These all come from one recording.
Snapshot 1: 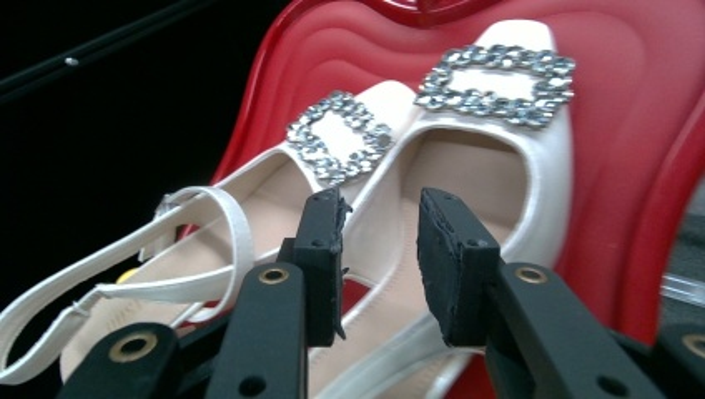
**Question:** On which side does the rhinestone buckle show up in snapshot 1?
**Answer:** Right.

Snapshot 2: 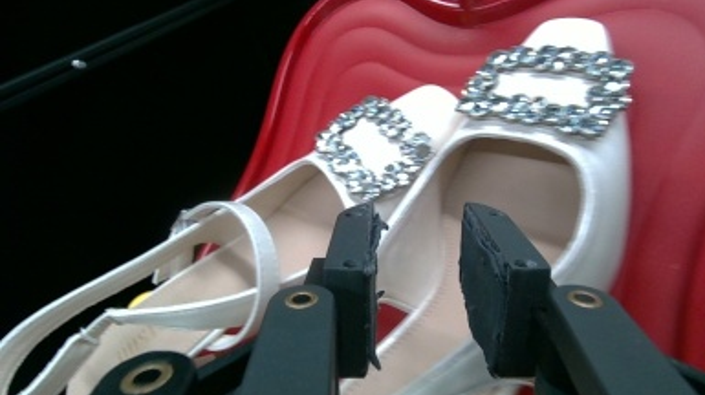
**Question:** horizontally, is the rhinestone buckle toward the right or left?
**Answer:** Right.

